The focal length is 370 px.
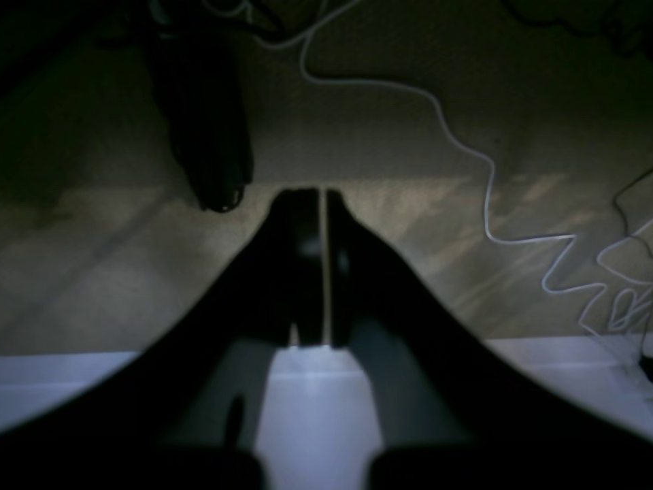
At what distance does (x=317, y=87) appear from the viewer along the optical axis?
0.531 metres

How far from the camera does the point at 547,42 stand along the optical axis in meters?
0.516

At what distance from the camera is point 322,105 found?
0.548m

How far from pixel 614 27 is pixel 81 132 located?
2.516ft

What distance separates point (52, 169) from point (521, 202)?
0.806m

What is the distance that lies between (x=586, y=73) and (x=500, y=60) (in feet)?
0.453

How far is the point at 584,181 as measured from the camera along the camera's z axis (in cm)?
67.9

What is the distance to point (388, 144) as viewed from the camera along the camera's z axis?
59.9 centimetres

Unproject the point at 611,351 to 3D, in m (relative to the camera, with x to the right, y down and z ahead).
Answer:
(0.748, 0.280, 0.983)

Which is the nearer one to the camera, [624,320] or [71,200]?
[71,200]

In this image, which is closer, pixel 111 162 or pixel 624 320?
pixel 111 162

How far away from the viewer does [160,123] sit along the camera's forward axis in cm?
54.5

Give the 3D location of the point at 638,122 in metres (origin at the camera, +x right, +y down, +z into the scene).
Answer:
(0.506, -0.198, 0.608)

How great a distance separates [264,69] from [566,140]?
19.68 inches

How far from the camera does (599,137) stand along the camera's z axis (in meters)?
0.621

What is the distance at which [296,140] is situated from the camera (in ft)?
1.908
